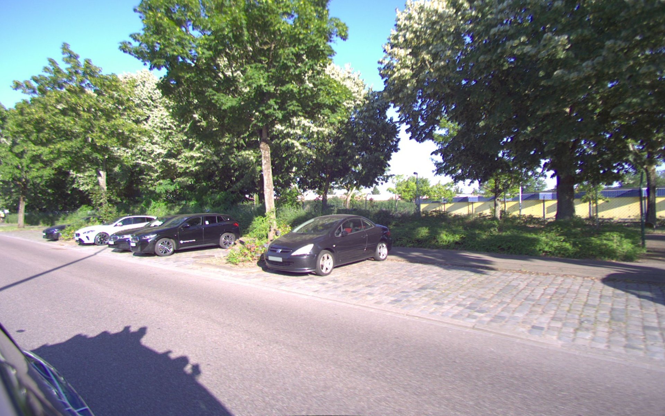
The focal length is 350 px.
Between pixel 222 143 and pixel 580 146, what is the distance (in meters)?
13.0

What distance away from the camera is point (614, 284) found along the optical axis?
264 inches

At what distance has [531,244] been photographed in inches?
423

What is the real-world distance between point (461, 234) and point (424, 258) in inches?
103

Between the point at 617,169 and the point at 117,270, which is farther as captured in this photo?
the point at 617,169

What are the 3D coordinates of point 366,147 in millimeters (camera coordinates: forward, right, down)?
(19468, 2222, -3260)

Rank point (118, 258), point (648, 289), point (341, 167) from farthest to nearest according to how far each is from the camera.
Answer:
point (341, 167) → point (118, 258) → point (648, 289)

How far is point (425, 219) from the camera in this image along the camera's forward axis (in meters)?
14.2

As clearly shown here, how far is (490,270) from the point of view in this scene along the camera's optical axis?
841cm

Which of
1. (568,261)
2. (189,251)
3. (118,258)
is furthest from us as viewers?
(189,251)

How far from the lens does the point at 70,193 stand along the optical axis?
42167 mm

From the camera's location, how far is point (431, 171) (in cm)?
2746

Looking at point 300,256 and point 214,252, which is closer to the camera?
point 300,256

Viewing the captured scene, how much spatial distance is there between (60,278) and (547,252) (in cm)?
1312

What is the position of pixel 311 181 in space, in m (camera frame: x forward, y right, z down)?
(22.28, -1.05, -1.57)

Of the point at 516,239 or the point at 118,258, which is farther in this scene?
the point at 118,258

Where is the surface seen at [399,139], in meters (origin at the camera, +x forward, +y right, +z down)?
(19.64, 4.07, -3.72)

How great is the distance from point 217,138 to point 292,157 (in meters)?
7.56

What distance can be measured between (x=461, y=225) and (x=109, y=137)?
1991 centimetres

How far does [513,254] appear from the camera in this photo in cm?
1033

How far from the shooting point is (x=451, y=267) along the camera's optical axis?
892 centimetres

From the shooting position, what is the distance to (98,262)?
11954mm

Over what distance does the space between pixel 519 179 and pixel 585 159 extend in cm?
1774
